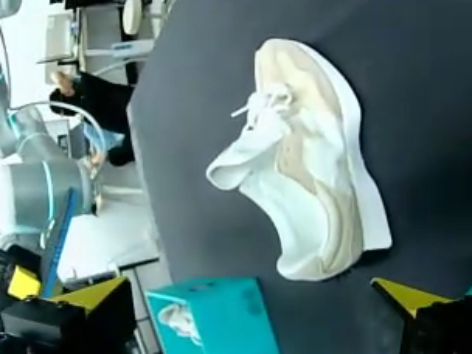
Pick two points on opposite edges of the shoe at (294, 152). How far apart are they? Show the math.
Actual size: about 20.4 cm
Endpoints: (251, 96), (368, 249)
Apparent size = sqrt((368 - 251)^2 + (249 - 96)^2) = 193 px
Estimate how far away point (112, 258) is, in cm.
293.3
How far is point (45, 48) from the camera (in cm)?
319.5
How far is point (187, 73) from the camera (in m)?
0.716
